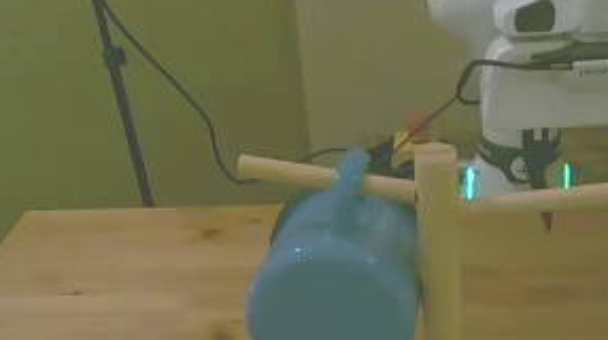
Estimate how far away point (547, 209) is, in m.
0.73
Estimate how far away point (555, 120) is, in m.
0.69
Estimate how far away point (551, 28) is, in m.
0.64
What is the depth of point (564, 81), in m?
0.68
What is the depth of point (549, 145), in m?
0.71
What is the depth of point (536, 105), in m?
0.69
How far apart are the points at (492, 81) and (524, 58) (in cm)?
3.1
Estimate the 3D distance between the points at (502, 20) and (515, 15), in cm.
1.0
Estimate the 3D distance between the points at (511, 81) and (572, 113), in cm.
5.8
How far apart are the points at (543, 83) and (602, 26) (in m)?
0.07
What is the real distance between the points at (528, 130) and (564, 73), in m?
0.06
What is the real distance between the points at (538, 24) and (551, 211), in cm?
16.7
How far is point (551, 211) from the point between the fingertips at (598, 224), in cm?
4.9
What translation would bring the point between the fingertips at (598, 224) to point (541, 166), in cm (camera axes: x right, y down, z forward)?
-5.7, -4.7, -3.4
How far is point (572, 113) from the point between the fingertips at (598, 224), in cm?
11.3
